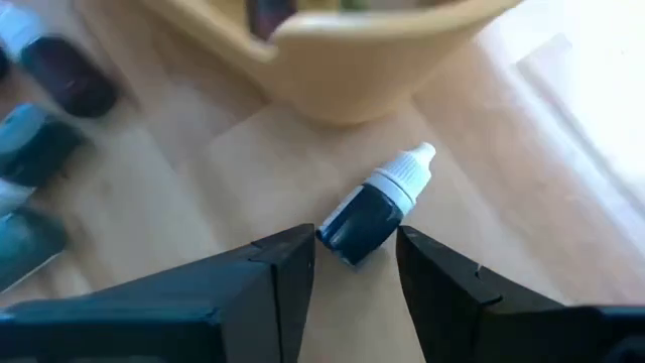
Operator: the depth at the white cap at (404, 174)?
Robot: That's 10.5 cm.
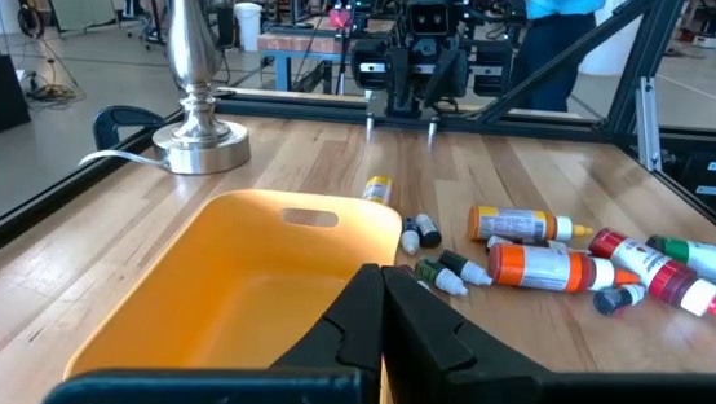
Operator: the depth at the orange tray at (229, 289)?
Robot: That's 33.3 cm.
